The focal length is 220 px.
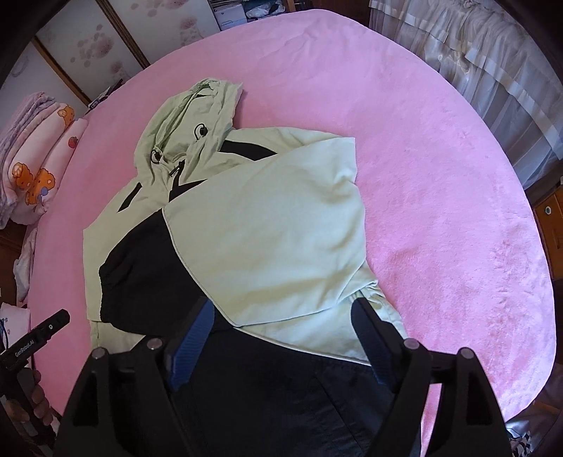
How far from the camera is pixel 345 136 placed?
30.3cm

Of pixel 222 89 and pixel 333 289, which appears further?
pixel 222 89

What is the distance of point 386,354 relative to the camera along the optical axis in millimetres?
70

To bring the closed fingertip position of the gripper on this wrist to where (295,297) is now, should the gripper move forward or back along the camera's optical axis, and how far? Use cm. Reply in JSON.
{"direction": "forward", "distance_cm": 11.9}

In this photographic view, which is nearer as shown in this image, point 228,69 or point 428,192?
point 428,192

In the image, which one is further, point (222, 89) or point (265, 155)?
point (222, 89)

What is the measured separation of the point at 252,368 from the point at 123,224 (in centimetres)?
36.3

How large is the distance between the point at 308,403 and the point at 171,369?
22.1cm

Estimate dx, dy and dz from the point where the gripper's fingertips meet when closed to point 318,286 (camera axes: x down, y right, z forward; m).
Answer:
(0.016, 0.041, 0.120)

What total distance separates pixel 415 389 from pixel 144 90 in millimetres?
1149

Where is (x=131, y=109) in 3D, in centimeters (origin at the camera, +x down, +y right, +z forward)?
(-54.5, -62.3, 59.5)

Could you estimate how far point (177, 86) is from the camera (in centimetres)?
54.2

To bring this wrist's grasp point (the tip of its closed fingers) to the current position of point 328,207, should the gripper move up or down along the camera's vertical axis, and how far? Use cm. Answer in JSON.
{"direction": "up", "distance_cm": 8.1}

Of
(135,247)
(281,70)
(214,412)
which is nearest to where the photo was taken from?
(214,412)

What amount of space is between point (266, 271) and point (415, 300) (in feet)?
0.628

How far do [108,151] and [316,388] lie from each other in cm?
86.8

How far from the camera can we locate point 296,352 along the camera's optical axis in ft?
0.764

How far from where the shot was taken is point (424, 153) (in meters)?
0.255

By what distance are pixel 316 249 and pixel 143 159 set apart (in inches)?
14.91

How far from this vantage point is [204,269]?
10.95 inches

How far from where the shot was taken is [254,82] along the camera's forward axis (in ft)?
1.387

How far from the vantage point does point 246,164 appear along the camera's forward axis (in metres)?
0.293

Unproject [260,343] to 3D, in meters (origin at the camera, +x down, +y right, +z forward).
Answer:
(0.125, -0.027, 0.243)

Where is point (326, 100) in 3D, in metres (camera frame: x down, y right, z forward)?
(-0.275, 0.085, 0.351)

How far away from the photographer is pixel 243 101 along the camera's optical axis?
39.1 cm

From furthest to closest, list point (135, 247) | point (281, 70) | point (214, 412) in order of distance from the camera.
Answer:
point (281, 70) → point (135, 247) → point (214, 412)

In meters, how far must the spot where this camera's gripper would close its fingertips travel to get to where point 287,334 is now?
0.124
